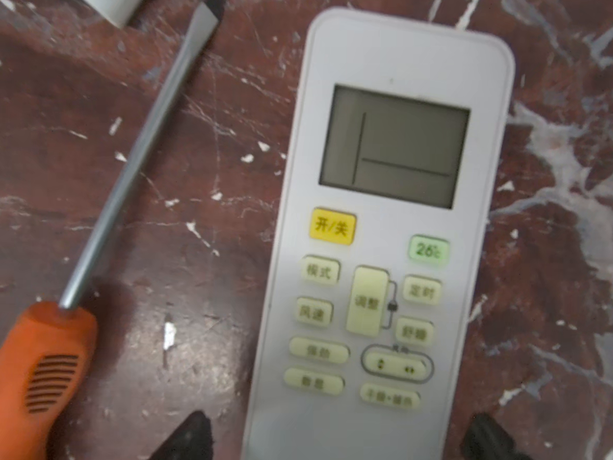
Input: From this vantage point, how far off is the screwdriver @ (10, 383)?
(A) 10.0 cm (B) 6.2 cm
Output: (A) 10.0 cm
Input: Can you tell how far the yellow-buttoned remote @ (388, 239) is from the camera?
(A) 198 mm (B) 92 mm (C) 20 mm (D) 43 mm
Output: (B) 92 mm
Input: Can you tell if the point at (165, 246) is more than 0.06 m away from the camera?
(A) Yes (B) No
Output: (A) Yes
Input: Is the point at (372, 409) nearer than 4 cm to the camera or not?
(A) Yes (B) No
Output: (B) No
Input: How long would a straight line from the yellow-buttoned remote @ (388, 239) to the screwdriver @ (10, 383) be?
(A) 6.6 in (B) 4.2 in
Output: (B) 4.2 in
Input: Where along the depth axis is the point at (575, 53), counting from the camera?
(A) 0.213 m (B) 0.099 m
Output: (B) 0.099 m
